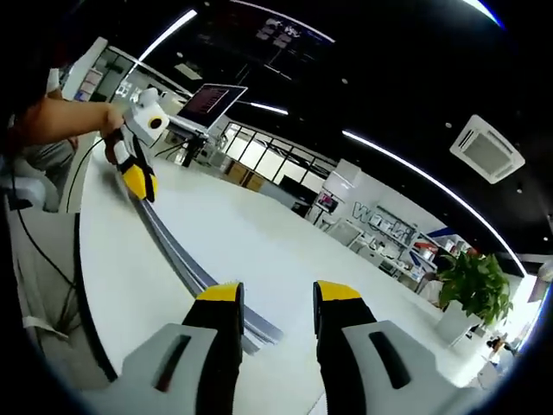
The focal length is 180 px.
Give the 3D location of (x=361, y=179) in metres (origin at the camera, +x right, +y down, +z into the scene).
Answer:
(2.560, -0.768, 5.064)

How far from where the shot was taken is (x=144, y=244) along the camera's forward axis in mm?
165

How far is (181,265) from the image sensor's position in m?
0.160

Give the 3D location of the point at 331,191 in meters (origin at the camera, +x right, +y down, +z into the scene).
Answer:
(0.966, -0.236, 3.136)

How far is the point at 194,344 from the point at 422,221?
574.9 centimetres

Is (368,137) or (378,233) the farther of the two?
(378,233)

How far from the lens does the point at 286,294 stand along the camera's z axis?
9.35 inches

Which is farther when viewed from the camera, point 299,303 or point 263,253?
point 263,253

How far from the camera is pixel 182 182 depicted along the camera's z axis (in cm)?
46.0

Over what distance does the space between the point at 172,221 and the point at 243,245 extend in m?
0.134

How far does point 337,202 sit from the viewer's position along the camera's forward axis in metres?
3.162

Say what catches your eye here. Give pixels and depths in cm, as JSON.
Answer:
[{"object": "open laptop", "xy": [209, 101], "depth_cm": 64.7}]

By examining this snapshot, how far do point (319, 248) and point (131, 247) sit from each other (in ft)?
1.943

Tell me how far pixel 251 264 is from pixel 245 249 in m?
0.046

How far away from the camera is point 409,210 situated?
4.226 metres

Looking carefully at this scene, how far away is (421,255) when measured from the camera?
3.701 m

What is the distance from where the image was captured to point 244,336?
121mm

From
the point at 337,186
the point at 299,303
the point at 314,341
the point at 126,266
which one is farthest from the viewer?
the point at 337,186
